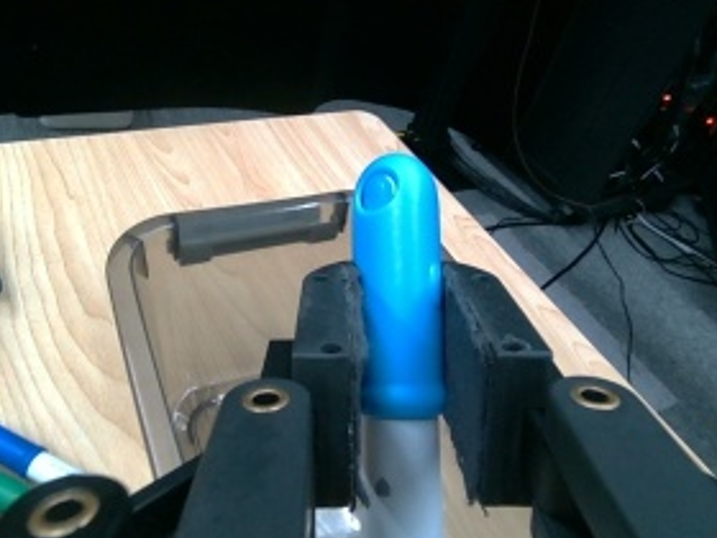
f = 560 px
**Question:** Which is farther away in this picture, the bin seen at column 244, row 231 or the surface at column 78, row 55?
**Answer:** surface at column 78, row 55

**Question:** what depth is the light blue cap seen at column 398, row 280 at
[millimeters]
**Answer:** 101

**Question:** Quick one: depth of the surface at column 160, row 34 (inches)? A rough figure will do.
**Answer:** 48

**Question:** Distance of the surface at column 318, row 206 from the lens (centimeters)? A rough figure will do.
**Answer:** 30

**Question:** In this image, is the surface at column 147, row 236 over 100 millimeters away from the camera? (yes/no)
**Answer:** yes

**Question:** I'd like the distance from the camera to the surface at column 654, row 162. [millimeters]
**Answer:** 1718

